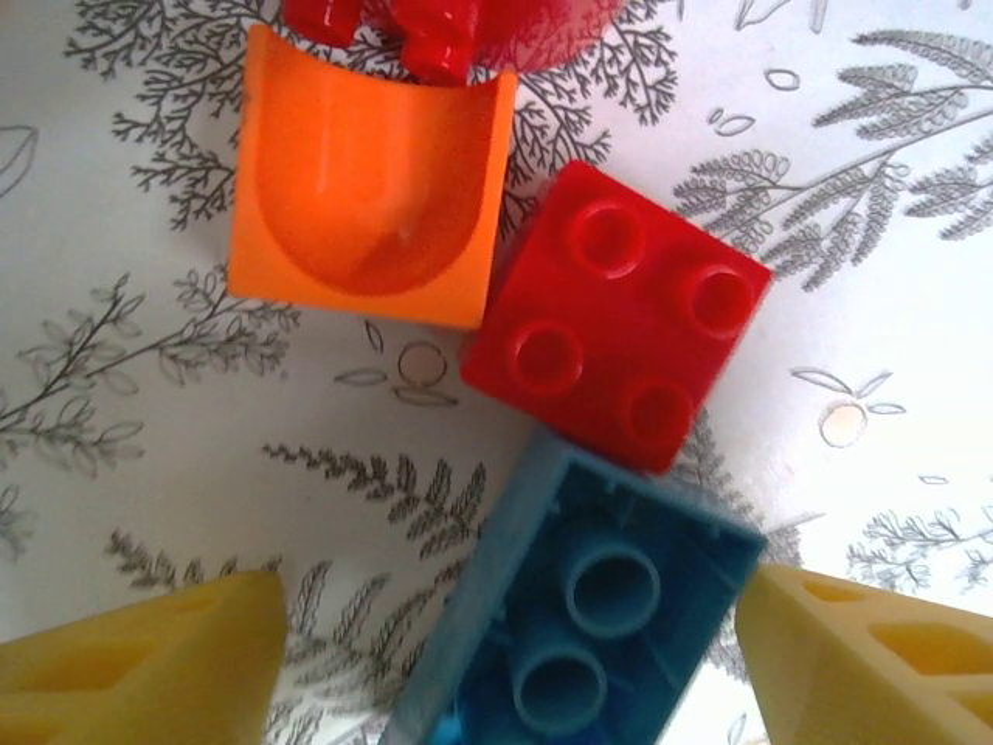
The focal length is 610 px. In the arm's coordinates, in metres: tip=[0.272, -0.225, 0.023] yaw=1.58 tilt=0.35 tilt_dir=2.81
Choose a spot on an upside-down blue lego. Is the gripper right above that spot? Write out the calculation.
Upside-down blue lego: at (598, 613)
Going straight down, the gripper lands at: (513, 594)
Gap right in the image: about 0.010 m
Gap up in the image: about 0.003 m
Image right, in the arm's axes = (cos(yaw), sin(yaw)) = (cos(1.58), sin(1.58)) = (-0.009, 1.000)
Image up, in the arm's axes = (-sin(yaw), cos(yaw)) = (-1.000, -0.009)
Move = gap right * image right + gap up * image up = 0.010 * (-0.009, 1.000) + 0.003 * (-1.000, -0.009) = (-0.003, 0.010) m
New position = tip + move = (0.272, -0.225) + (-0.003, 0.010) = (0.269, -0.215) m
Distance to move = sqrt((-0.003)^2 + 0.010^2) = 0.010 m
Lined up (within 0.02 m)? 0.010 < 0.02, so yes
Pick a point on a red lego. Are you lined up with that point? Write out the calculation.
Red lego: at (621, 318)
Going straight down, the gripper lands at: (513, 594)
Gap right in the image: about 0.012 m
Gap up in the image: about 0.043 m
Image right, in the arm's axes = (cos(yaw), sin(yaw)) = (cos(1.58), sin(1.58)) = (-0.009, 1.000)
Image up, in the arm's axes = (-sin(yaw), cos(yaw)) = (-1.000, -0.009)
Move = gap right * image right + gap up * image up = 0.012 * (-0.009, 1.000) + 0.043 * (-1.000, -0.009) = (-0.043, 0.012) m
New position = tip + move = (0.272, -0.225) + (-0.043, 0.012) = (0.229, -0.213) m
Distance to move = sqrt((-0.043)^2 + 0.012^2) = 0.045 m
Lined up (within 0.02 m)? 0.045 >= 0.02, so no
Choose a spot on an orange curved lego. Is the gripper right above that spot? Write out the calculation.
Orange curved lego: at (365, 187)
Going straight down, the gripper lands at: (513, 594)
Gap right in the image: about -0.019 m
Gap up in the image: about 0.061 m
Image right, in the arm's axes = (cos(yaw), sin(yaw)) = (cos(1.58), sin(1.58)) = (-0.009, 1.000)
Image up, in the arm's axes = (-sin(yaw), cos(yaw)) = (-1.000, -0.009)
Move = gap right * image right + gap up * image up = -0.019 * (-0.009, 1.000) + 0.061 * (-1.000, -0.009) = (-0.061, -0.020) m
New position = tip + move = (0.272, -0.225) + (-0.061, -0.020) = (0.211, -0.245) m
Distance to move = sqrt((-0.061)^2 + (-0.020)^2) = 0.064 m
Lined up (within 0.02 m)? 0.064 >= 0.02, so no
